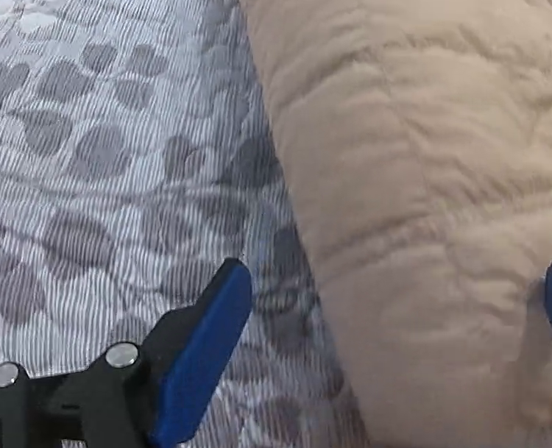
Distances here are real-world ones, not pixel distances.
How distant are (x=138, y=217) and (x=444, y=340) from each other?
110 mm

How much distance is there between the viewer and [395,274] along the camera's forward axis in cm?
11.9

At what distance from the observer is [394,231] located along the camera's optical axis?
4.78 inches

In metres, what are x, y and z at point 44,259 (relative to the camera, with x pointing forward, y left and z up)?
(0.141, 0.081, -0.015)

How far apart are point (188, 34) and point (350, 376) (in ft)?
0.539

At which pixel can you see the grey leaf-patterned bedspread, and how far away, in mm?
[29, 109], 159 mm

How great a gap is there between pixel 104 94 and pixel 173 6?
63 millimetres

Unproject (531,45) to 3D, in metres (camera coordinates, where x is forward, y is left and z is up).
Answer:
(0.159, -0.108, 0.076)

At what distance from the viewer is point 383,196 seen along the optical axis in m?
0.125

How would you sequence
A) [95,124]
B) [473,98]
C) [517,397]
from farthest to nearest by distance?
[95,124] > [473,98] > [517,397]

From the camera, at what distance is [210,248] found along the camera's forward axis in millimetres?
163

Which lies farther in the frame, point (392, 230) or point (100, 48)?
point (100, 48)

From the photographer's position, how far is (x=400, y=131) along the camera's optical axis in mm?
127

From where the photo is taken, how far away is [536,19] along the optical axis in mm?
176

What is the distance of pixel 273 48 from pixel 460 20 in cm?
7.4

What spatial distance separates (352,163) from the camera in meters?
0.132

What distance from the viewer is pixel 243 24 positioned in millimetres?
217
